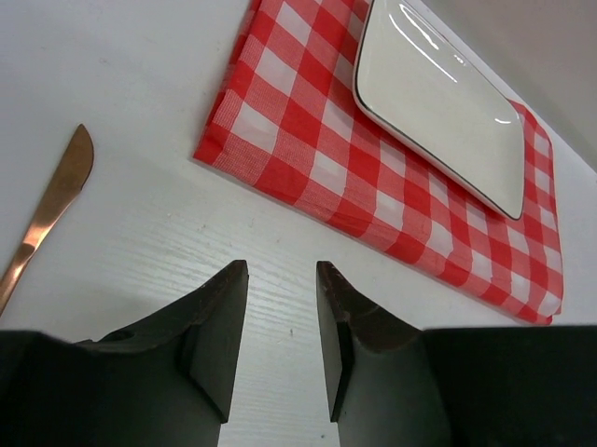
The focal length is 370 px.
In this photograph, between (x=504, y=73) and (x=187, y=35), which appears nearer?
(x=187, y=35)

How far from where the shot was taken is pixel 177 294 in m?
0.214

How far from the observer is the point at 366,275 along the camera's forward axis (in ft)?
0.976

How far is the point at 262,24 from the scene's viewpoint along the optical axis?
0.273 metres

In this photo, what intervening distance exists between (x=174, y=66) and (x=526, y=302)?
1.320ft

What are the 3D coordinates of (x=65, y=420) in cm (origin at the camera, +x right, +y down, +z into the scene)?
(-2.6, 2.2, 4.1)

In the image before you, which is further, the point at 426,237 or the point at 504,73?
the point at 504,73

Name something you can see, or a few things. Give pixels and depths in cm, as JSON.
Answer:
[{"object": "copper knife", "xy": [56, 199], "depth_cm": 18.9}, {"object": "cloth", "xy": [308, 140], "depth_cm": 27.1}, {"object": "plate", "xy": [438, 93], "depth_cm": 39.8}]

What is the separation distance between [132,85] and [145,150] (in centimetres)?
4.3

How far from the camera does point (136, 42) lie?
232 millimetres

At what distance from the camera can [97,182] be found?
20.3 centimetres

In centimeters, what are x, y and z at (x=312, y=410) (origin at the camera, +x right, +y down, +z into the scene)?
(0.7, 12.3, 24.6)

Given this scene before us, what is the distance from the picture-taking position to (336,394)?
9.0cm

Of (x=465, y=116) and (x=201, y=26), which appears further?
(x=465, y=116)

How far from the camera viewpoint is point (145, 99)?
0.227m

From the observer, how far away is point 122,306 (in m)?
0.197

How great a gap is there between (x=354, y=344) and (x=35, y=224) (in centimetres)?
18.5

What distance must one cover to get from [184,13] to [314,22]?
0.369ft
